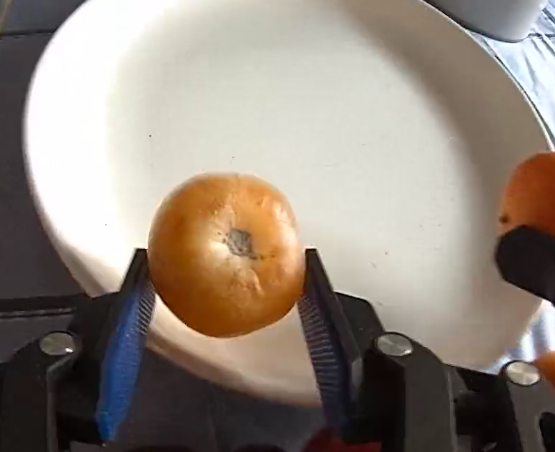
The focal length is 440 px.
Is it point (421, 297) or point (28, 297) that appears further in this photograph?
point (421, 297)

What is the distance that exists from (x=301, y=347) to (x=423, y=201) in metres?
0.10

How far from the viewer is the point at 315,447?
11.3 cm

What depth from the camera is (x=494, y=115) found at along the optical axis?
22.6cm

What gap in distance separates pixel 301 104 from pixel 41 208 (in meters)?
0.14

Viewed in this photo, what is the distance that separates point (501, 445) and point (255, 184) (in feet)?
0.28

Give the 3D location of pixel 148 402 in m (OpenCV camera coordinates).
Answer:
(-0.042, 0.063, 0.140)

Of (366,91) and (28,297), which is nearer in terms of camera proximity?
(28,297)

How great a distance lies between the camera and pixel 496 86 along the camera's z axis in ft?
0.75

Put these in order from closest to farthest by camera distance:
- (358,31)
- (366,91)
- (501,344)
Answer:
1. (501,344)
2. (366,91)
3. (358,31)

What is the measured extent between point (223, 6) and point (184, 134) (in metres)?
0.10

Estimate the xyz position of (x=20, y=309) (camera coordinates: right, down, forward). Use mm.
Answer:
(-94, 35, 143)

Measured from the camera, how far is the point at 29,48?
20.1 cm

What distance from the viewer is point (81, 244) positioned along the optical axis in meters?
0.13

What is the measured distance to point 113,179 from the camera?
16.7 cm

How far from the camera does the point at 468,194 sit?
211mm

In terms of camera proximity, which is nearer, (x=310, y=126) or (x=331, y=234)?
(x=331, y=234)

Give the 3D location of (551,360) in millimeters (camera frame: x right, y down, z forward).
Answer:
(117, 61, 155)

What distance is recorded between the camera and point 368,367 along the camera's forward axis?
0.08 m

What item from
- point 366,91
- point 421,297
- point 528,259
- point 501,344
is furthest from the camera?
point 366,91

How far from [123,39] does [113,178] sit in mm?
80

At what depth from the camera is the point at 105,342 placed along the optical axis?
77 millimetres

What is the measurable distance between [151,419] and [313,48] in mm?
208
